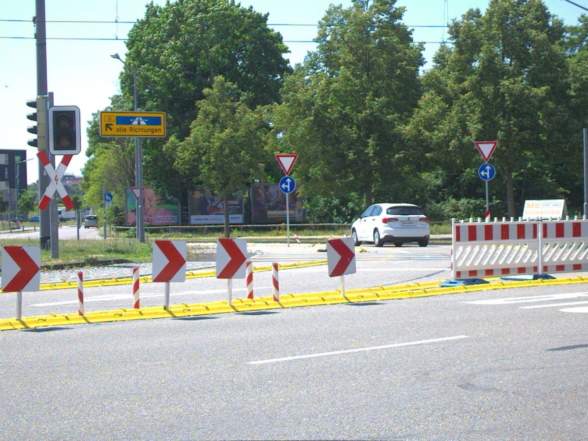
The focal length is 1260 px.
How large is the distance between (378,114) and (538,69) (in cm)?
799

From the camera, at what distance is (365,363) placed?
11.0 meters

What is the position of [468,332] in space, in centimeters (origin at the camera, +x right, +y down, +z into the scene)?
(188, 120, 1359)

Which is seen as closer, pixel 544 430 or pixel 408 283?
pixel 544 430

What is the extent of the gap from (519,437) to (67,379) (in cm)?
396

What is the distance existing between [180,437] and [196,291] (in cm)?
1090

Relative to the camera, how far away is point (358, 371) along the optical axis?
10617 mm

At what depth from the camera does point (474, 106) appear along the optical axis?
56780mm

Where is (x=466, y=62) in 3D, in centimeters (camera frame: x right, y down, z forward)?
(800, -729, 5850)

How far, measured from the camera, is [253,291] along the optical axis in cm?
1895

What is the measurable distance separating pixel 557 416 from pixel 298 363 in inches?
121

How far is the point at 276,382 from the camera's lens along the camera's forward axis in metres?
10.1

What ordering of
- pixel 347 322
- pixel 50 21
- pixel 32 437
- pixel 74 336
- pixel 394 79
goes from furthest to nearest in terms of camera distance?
1. pixel 394 79
2. pixel 50 21
3. pixel 347 322
4. pixel 74 336
5. pixel 32 437

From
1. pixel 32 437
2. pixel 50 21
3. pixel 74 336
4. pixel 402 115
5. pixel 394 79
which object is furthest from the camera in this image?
pixel 394 79

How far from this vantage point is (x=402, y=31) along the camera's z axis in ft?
211

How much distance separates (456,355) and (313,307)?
16.7 feet

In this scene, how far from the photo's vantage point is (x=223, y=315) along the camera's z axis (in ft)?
50.7

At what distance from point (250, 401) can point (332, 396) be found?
0.63 meters

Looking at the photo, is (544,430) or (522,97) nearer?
(544,430)

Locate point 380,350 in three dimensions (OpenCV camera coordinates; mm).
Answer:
(823, 1231, 11977)

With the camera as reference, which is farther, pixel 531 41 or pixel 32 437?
pixel 531 41

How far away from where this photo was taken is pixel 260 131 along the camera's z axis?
67404 mm

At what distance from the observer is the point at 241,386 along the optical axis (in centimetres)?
985
